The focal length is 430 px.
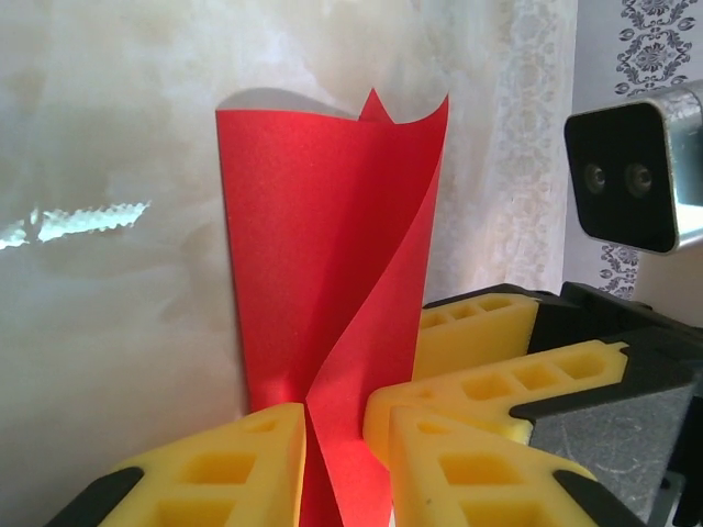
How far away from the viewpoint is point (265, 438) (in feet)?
0.240

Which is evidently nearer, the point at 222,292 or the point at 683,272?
the point at 222,292

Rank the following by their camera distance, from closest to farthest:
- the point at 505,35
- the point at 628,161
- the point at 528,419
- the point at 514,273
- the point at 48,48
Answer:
the point at 48,48 → the point at 528,419 → the point at 628,161 → the point at 505,35 → the point at 514,273

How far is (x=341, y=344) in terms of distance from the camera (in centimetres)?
10.4

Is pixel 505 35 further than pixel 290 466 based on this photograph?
Yes

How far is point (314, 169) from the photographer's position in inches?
4.05

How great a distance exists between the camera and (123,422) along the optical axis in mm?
75

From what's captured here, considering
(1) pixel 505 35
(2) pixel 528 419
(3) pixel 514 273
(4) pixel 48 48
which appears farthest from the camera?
(3) pixel 514 273

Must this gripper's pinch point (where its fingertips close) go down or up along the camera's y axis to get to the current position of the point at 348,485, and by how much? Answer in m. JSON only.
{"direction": "down", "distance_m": 0.019}

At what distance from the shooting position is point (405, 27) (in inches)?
5.64

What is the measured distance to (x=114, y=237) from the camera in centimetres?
7.1

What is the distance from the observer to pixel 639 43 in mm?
498

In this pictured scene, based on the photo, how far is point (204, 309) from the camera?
87 millimetres

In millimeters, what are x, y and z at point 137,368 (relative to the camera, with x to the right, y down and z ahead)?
(-37, 18, 76)

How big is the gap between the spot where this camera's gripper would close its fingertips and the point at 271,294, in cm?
3.3

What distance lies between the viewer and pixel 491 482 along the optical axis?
0.233ft

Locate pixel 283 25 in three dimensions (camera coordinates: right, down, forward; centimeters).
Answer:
(-1.4, -5.4, 9.7)

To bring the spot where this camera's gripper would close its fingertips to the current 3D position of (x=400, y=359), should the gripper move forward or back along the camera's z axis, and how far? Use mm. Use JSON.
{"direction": "forward", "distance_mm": 18}

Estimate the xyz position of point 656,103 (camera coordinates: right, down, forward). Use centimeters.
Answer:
(7.3, -3.8, 10.0)

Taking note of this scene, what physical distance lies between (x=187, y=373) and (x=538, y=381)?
3.06 inches

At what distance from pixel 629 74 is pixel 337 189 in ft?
1.863

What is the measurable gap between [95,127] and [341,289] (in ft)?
0.215

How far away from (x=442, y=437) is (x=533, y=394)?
0.030 meters

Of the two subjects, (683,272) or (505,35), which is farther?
(505,35)

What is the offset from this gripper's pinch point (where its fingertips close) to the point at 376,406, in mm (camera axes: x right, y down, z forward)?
(7, -1, 10)

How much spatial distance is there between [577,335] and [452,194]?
0.084 metres

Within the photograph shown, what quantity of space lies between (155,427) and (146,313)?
0.022 meters
